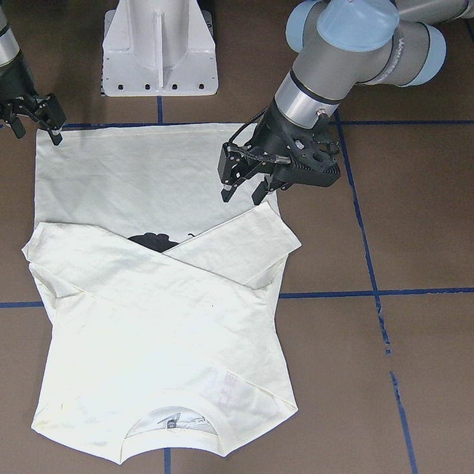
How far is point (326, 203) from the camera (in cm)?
93.3
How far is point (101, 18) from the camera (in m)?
1.119
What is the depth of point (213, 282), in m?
0.842
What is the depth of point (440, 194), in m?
0.960
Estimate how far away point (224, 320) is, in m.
0.819
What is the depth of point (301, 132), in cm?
55.6
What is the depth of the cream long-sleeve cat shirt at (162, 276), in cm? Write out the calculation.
Edges: (157, 124), (167, 428)
True size ~ 61.3 cm
Size in the image = sqrt((167 - 157)**2 + (428 - 124)**2) = 304 px
Focal length ~ 450 px
Depth = focal length * true size / size in the image = 450 * 61.3 / 304 = 90.7 cm
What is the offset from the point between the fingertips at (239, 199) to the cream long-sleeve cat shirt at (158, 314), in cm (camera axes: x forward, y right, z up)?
8.8, -13.7, -19.8
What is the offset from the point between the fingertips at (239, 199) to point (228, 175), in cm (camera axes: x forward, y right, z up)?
-7.1, -2.3, 2.9
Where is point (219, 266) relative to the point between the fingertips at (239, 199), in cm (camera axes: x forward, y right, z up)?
13.8, -2.4, -11.5
